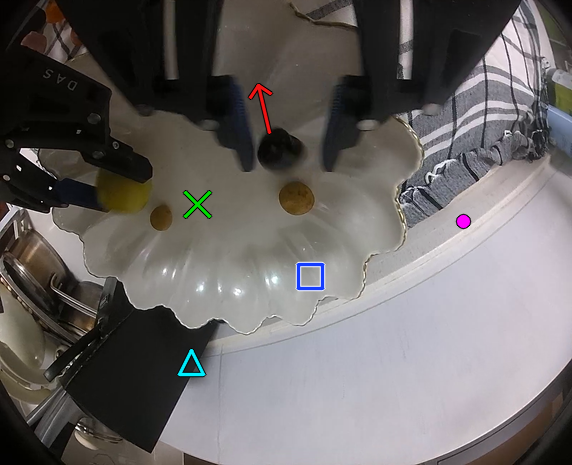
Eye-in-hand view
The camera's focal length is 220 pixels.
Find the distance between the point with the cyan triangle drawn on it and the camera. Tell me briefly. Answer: About 21.2 centimetres.
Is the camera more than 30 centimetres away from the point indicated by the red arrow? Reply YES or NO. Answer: NO.
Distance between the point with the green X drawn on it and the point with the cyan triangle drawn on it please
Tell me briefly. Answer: Estimated: 19.5 centimetres.
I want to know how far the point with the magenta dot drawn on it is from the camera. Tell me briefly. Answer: 18.9 centimetres or so.
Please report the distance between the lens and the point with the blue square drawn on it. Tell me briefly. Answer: Around 19.9 centimetres.
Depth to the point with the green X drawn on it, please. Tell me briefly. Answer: I'd say 18.7 centimetres.
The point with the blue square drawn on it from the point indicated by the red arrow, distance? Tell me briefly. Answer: About 16.7 centimetres.
